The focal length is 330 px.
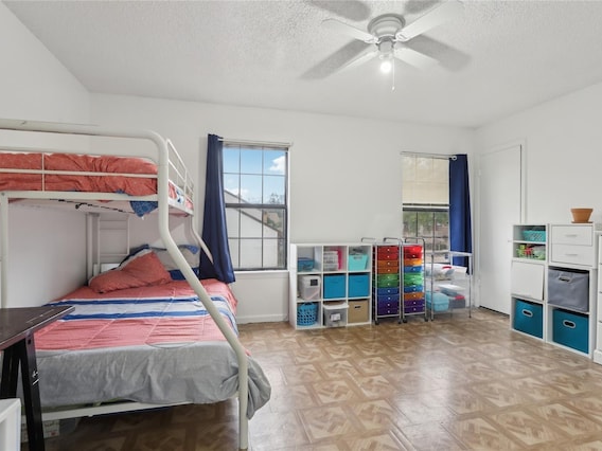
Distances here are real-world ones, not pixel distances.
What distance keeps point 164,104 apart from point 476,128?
164 inches

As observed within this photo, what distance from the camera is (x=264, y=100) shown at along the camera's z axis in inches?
146

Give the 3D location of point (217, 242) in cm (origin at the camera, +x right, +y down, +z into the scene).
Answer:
(-93, 19, 367)

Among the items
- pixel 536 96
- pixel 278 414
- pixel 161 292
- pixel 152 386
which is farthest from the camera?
pixel 536 96

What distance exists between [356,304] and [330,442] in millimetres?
2189

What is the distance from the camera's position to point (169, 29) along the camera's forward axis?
7.82 ft

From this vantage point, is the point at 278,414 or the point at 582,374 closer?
the point at 278,414

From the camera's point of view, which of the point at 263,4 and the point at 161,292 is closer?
the point at 263,4

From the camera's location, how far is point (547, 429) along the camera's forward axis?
192 centimetres

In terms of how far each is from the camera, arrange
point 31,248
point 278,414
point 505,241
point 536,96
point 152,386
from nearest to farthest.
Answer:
point 152,386 < point 278,414 < point 31,248 < point 536,96 < point 505,241

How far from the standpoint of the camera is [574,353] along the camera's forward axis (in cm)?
307

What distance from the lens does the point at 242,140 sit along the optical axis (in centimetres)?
389

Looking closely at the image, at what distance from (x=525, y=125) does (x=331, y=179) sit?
7.85 feet

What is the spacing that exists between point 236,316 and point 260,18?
305 cm

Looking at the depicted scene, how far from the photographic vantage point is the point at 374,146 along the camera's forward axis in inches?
174

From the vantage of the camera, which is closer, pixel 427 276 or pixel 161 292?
pixel 161 292

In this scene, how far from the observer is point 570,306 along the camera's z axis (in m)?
3.11

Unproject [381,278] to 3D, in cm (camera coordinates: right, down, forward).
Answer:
(95, 64, 398)

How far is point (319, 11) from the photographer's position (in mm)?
2166

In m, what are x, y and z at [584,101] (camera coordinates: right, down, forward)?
(2.85, -1.25, 3.39)

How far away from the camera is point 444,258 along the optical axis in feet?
15.4

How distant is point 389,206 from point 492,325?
1847mm

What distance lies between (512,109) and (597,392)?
3.08 metres
